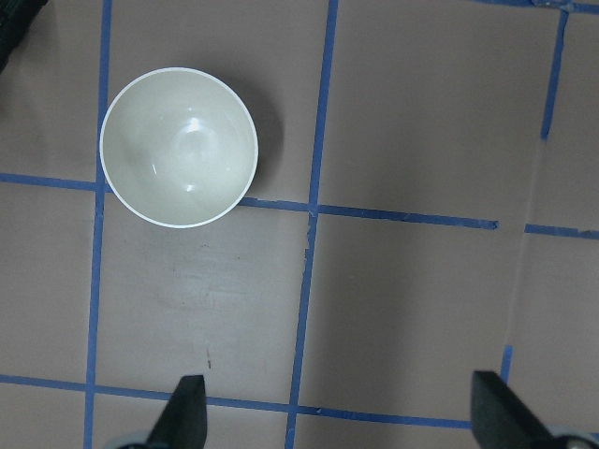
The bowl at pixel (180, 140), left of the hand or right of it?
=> Left
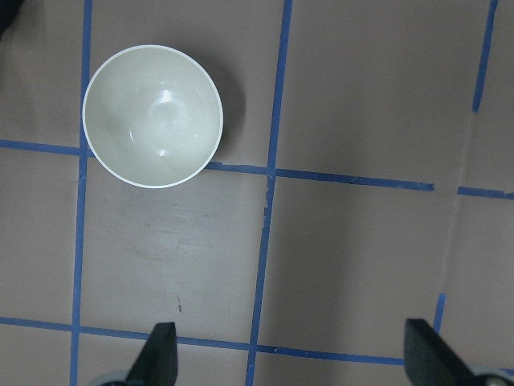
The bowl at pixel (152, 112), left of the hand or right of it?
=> Left
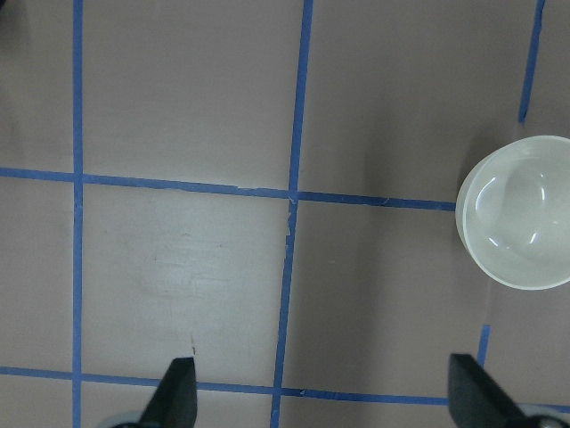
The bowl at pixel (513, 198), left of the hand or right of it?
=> Right
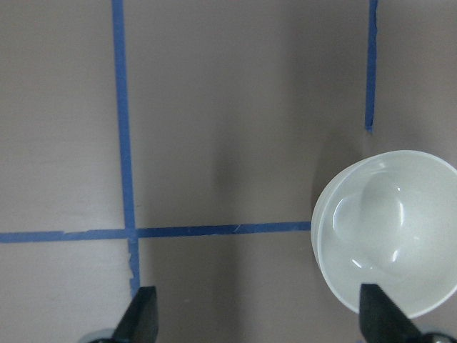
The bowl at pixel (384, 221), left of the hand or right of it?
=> Right
